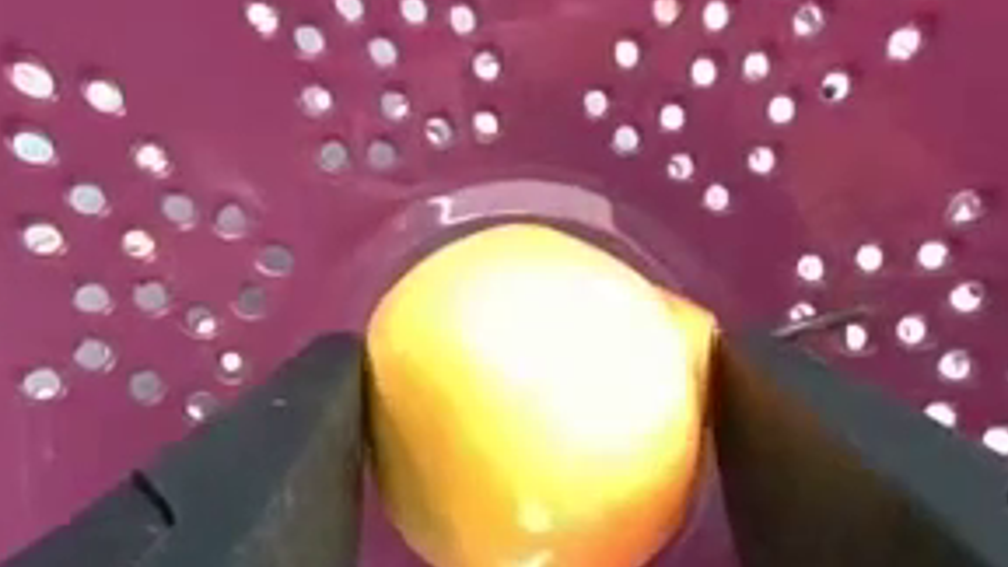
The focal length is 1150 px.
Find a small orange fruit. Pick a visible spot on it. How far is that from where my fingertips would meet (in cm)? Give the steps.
Where the fingertips would meet: at (570, 394), depth ≈ 10.9 cm
Small orange fruit: at (537, 348), depth ≈ 9.4 cm
Forward = object depth - fingertip depth = 9.4 - 10.9 = -1.5 cm
Right of the fingertips ≈ -0.4 cm
Down from the fingertips ≈ -0.6 cm
Straight-line distance = sqrt(forward^2 + right^2 + down^2) = sqrt((-1.5)^2 + (-0.4)^2 + (-0.6)^2) = 1.7 cm
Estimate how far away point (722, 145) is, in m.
0.145
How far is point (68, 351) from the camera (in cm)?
12.1
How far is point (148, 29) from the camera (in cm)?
12.1
